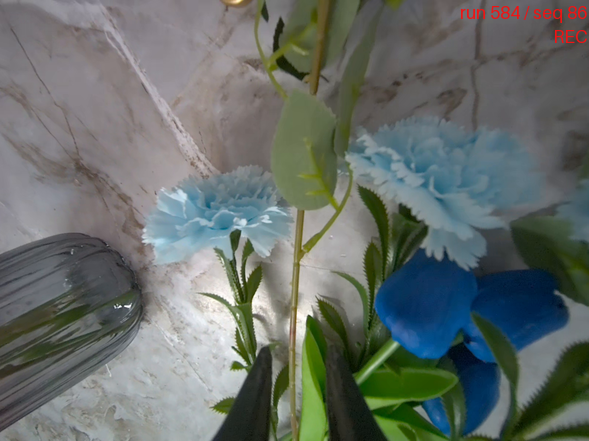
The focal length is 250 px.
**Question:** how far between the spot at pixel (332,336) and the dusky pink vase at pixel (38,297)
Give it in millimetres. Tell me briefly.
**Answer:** I get 182 mm.

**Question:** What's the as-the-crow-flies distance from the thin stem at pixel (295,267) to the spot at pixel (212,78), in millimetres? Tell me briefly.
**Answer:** roughly 115 mm

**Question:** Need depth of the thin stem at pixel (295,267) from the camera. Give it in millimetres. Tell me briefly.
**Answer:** About 155 mm from the camera.

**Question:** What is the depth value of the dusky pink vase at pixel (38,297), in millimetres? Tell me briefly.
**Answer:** About 153 mm.

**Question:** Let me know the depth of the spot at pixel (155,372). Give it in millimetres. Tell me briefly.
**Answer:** That's 236 mm.

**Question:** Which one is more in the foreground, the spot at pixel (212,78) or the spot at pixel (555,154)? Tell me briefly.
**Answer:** Closer: the spot at pixel (555,154)

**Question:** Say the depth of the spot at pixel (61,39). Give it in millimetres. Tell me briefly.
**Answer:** Close to 169 mm.

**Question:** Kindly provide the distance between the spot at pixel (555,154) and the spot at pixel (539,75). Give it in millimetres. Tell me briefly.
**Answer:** About 32 mm apart.

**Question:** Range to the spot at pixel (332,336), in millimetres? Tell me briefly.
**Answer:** Around 164 mm.

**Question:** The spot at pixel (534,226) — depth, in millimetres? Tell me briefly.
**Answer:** Approximately 113 mm.

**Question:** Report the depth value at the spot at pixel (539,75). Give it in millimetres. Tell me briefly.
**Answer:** 100 mm.

